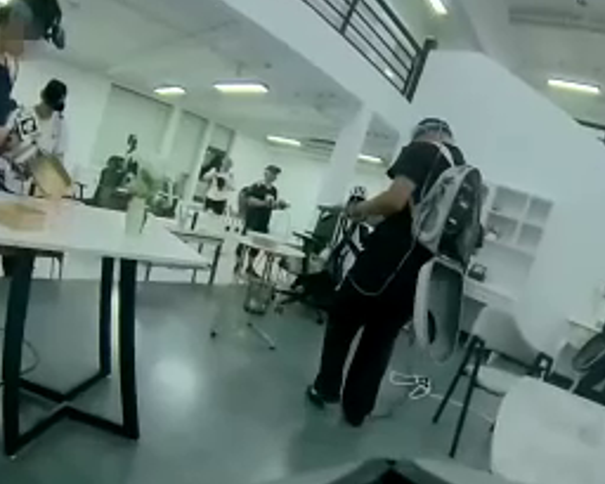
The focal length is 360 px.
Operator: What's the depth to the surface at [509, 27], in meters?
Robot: 5.74 m
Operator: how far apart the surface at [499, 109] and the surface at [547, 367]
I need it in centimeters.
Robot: 329 cm
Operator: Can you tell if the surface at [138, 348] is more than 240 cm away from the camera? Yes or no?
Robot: No
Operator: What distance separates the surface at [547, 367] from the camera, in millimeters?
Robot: 1571 mm
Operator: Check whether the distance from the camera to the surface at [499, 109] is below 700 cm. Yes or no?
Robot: Yes
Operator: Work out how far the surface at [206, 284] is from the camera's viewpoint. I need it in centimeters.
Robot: 336 cm
